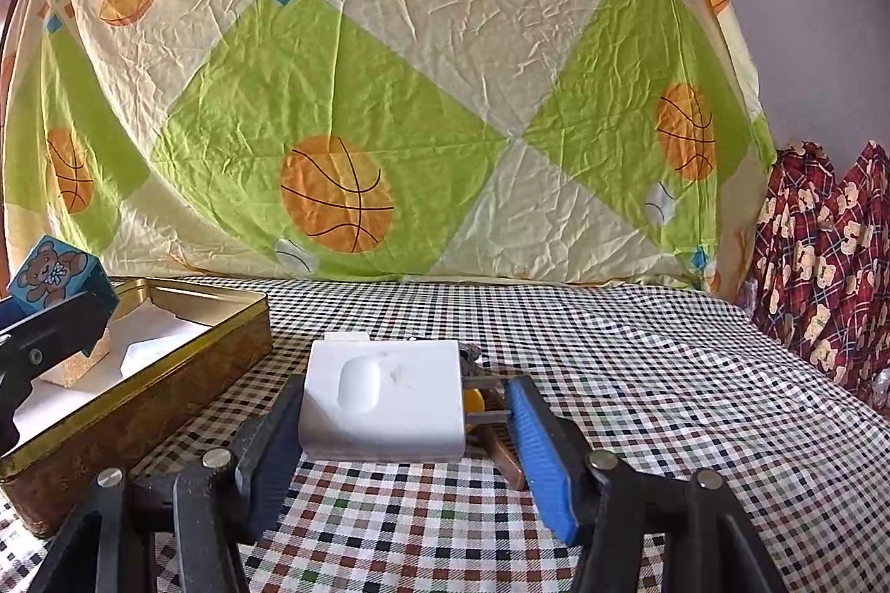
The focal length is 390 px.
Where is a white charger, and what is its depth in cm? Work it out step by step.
Location: (384, 399)
Edges: (304, 394), (463, 401)
Size in the image = sqrt((463 - 304)**2 + (401 - 394)**2) = 159 px
True size ~ 4.5 cm
Distance = focal length * true size / size in the image = 390 * 4.5 / 159 = 11.0 cm
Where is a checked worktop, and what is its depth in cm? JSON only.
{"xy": [625, 352], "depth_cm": 34.0}
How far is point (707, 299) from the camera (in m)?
0.43
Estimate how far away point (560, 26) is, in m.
0.44
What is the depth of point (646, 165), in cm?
48.5
